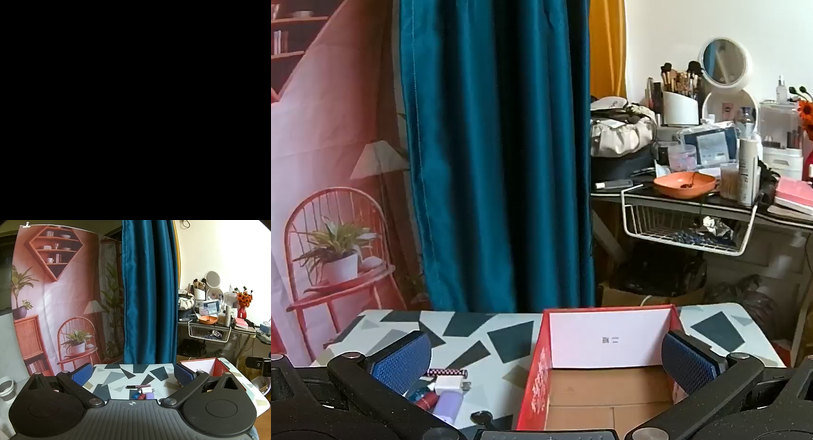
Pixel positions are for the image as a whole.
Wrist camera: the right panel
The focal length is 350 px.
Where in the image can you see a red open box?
(544, 373)

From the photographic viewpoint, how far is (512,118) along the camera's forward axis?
79.4 centimetres

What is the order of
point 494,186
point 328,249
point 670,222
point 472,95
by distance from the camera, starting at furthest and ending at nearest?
point 328,249 > point 670,222 > point 494,186 > point 472,95

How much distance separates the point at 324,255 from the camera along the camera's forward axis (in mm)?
1090

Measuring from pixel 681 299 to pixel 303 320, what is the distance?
1.34 meters

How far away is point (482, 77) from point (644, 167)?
60.7 centimetres

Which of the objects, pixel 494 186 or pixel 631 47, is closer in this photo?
pixel 494 186

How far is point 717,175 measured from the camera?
0.90 m

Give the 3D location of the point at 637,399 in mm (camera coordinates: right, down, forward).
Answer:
(160, 299, 530)

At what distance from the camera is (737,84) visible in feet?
3.37

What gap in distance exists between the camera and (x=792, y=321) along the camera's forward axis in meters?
1.07

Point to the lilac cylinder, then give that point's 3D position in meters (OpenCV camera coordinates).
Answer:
(449, 406), at (-0.157, 0.306, 0.520)

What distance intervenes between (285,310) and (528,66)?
1086 millimetres

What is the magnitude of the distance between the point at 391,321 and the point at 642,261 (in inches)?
34.50

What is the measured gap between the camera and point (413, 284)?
1405 mm

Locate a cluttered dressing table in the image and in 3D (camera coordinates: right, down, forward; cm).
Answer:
(729, 201), at (45.3, -5.1, 78.0)

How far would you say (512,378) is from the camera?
2.033ft

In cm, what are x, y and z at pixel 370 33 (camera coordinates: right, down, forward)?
(-64.4, -71.2, 109.8)

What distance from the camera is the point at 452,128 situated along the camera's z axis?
735 millimetres

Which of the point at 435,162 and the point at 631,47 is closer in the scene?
the point at 435,162
